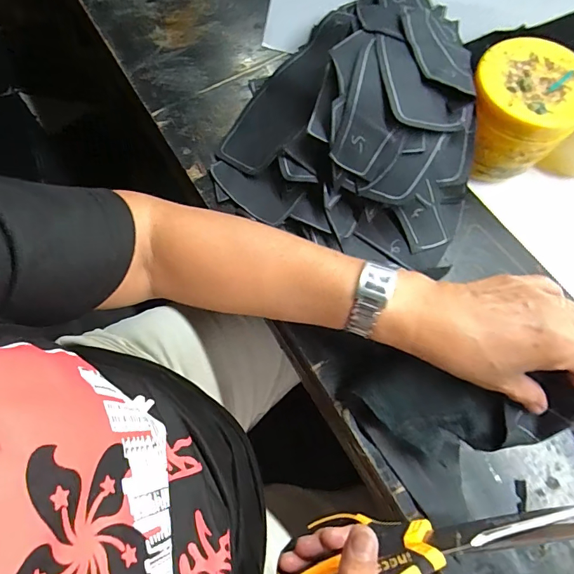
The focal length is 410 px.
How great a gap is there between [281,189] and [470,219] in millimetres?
179

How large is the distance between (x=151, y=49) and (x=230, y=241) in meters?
0.33

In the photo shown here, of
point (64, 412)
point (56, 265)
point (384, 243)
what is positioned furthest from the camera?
point (384, 243)

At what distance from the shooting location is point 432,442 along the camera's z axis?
0.32 meters

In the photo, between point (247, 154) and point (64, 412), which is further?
point (247, 154)

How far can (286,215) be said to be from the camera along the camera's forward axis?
0.38 metres

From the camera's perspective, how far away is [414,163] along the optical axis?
0.34 meters

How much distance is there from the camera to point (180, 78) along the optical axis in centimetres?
44.0

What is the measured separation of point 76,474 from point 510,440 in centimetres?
30.4

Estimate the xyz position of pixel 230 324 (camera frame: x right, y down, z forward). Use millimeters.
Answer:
(-68, 42, 480)

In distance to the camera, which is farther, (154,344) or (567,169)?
(154,344)

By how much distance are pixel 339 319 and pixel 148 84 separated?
35.1 centimetres

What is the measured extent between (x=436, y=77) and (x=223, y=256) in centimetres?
22.1

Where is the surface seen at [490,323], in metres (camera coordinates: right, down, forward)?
(0.129, 0.022, 0.279)

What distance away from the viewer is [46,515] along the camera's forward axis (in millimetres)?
170

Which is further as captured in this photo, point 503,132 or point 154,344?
point 154,344

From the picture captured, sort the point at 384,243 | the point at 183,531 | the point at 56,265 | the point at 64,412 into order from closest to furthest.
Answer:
the point at 64,412 < the point at 56,265 < the point at 183,531 < the point at 384,243

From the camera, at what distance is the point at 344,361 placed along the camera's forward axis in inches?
13.96

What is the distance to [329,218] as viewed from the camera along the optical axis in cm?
36.6

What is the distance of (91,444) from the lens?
0.660 feet

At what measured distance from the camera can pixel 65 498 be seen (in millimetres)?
178

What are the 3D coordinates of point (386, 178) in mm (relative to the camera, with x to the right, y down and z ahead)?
(81, -92, 345)

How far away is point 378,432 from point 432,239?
6.93 inches
